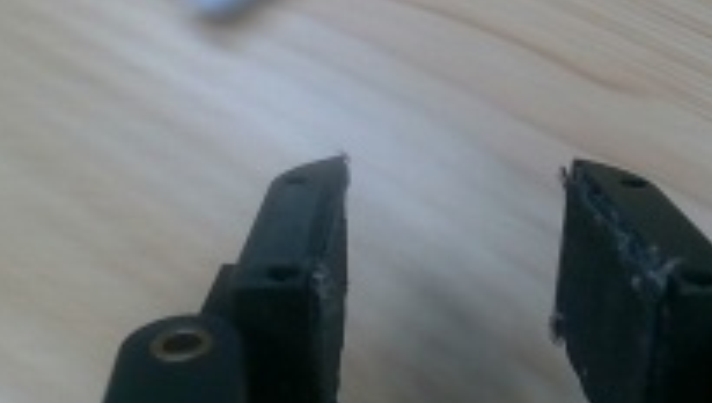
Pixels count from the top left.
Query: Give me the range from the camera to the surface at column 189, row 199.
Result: Around 13.9 cm.
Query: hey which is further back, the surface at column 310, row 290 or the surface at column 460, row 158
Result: The surface at column 460, row 158.
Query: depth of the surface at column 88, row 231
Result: Around 13.7 cm.
